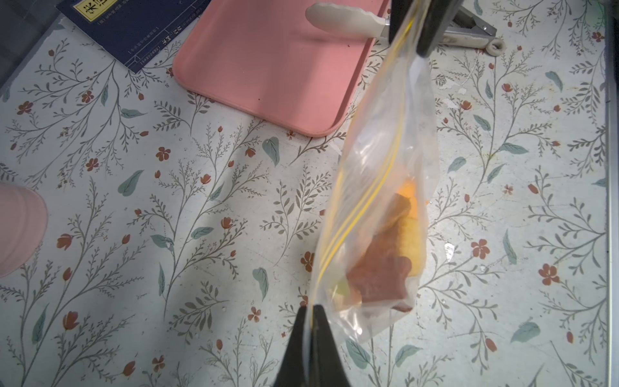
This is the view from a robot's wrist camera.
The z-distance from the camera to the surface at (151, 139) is 9.9 in.
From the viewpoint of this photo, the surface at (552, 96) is 9.9 in away.
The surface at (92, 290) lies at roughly 8.3 in from the camera.
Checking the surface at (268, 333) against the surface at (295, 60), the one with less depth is the surface at (268, 333).
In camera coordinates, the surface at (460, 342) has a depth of 7.5 in.
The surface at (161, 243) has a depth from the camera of 8.7 in.
